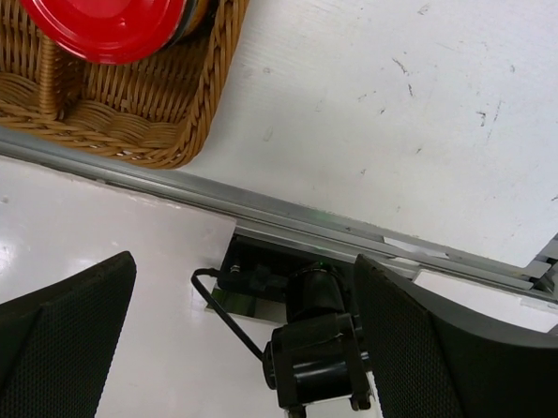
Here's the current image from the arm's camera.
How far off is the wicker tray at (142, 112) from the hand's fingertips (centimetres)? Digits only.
19.8
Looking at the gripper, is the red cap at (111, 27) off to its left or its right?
left
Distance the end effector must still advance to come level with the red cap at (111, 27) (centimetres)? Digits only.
6.2
